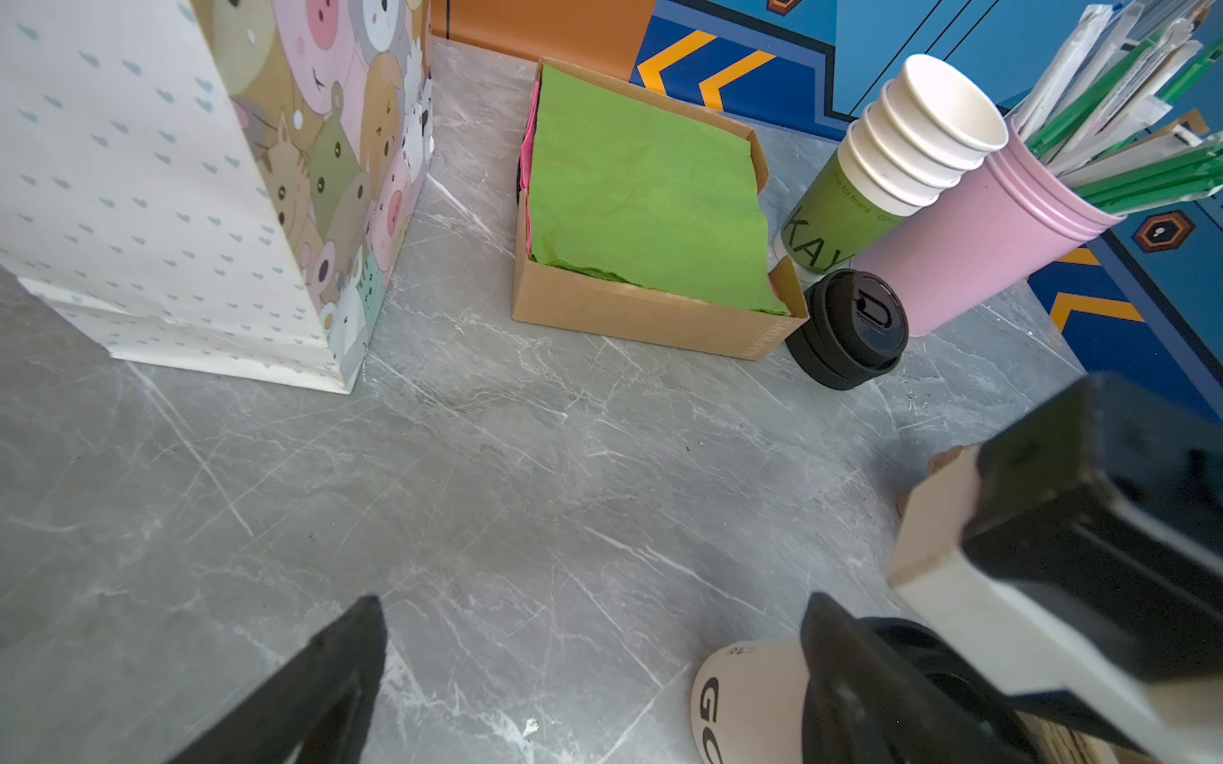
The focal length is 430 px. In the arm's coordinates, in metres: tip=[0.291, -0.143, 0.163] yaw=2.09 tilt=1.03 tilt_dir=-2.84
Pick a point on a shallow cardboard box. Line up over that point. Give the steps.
Shallow cardboard box: at (562, 298)
Going straight down, the gripper lands at: (501, 629)
Offset right in the image ≈ 0.015 m
Offset up in the image ≈ 0.175 m
Image right, in the arm's axes = (cos(yaw), sin(yaw)) = (cos(2.09), sin(2.09)) = (-0.496, 0.868)
Image up, in the arm's axes = (-sin(yaw), cos(yaw)) = (-0.868, -0.496)
Move = offset right × image right + offset up × image up = 0.015 × (-0.496, 0.868) + 0.175 × (-0.868, -0.496) = (-0.159, -0.074) m
New position = tip + move = (0.291, -0.143) + (-0.159, -0.074) = (0.132, -0.217) m
Distance to move = √((-0.159)² + (-0.074)²) = 0.175 m
Lined up before moving (within 0.02 m)? 0.175 ≥ 0.02, so no
